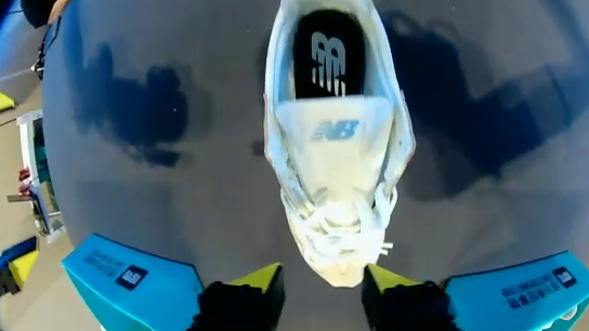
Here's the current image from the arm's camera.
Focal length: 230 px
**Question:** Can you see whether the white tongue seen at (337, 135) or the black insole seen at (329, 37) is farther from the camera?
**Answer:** black insole

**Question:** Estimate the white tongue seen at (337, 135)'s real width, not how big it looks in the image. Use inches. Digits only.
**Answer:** 2.3

